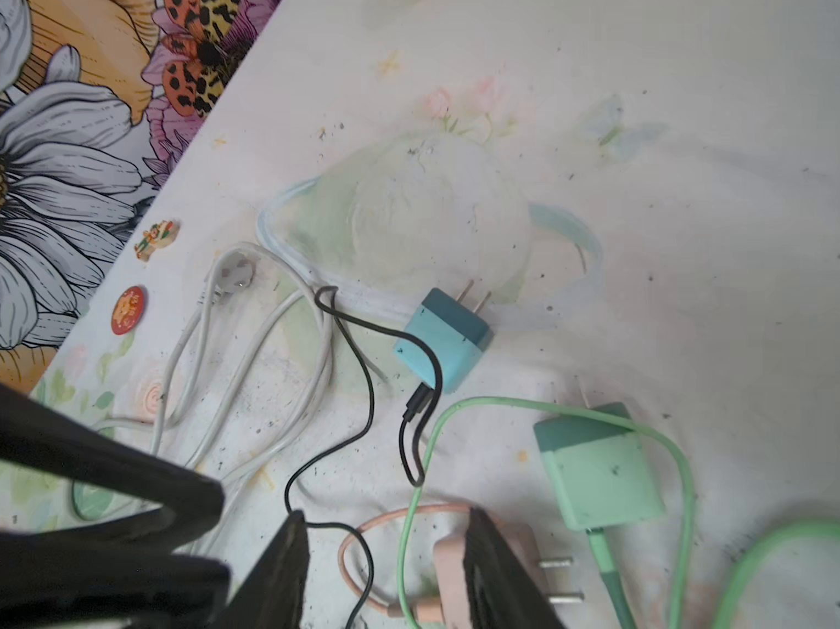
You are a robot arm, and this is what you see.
Q1. I need the approach-axis distance from the fingertips to the teal cube adapter at (x=445, y=323). In millimetres, please. Number only.
A1. 121

Q2. I need the approach-axis distance from the fingertips to the green charger plug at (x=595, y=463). In millimetres, please. Number only.
A2. 56

Q3. How far to the left or right of where the gripper is pointing is the green charger plug? In millimetres, please.
A3. 94 right

Q4. need to line the fingers up with the teal cube adapter at (x=445, y=323), which way, left or right?
A4. right

